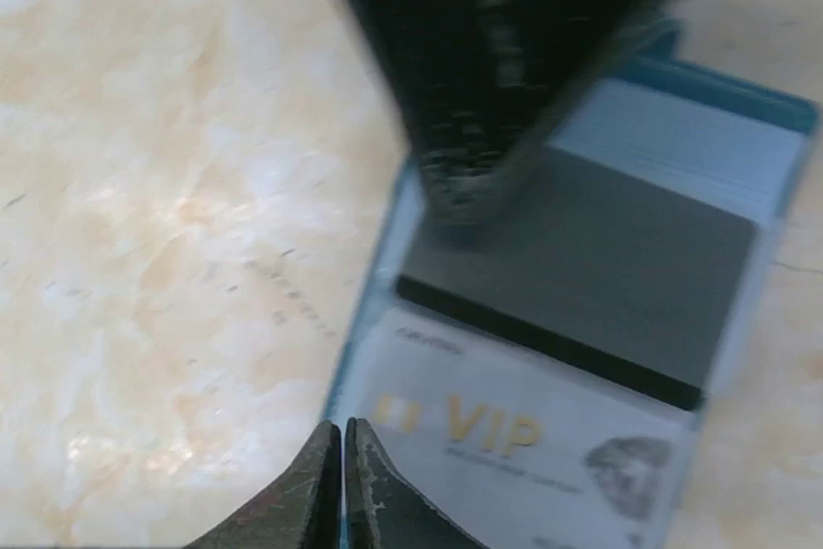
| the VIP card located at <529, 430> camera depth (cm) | 16.7 |
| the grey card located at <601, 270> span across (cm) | 6.9 |
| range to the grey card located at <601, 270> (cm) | 16.4 |
